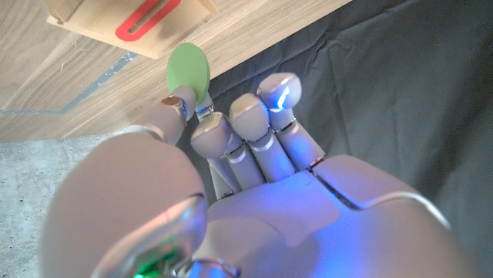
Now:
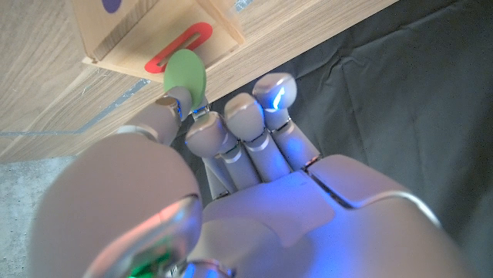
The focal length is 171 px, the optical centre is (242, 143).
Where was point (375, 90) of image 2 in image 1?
[358, 74]
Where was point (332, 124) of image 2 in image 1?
[317, 108]
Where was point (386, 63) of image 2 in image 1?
[369, 47]
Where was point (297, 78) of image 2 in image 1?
[285, 61]
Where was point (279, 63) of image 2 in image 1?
[267, 45]
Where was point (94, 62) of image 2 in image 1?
[59, 22]
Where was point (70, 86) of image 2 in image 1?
[47, 60]
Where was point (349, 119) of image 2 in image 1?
[333, 102]
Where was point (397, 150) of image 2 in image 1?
[376, 132]
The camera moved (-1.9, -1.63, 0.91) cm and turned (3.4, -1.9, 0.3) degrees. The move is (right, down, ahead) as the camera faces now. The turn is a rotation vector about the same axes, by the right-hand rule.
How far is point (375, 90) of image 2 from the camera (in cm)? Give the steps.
In image 1: (358, 74)
Lens distortion: small, but non-square pixels can throw off triangulation
Depth ≈ 40.8 cm
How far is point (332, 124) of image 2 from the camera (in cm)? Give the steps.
In image 1: (317, 108)
Lens distortion: small
With the camera's turn undone = (317, 108) rotated by (-3.4, 1.9, -0.3) degrees = (323, 118)
Disparity in x = 323 − 332 = -9 px, too small to triangulate
Depth ≈ 45.3 cm
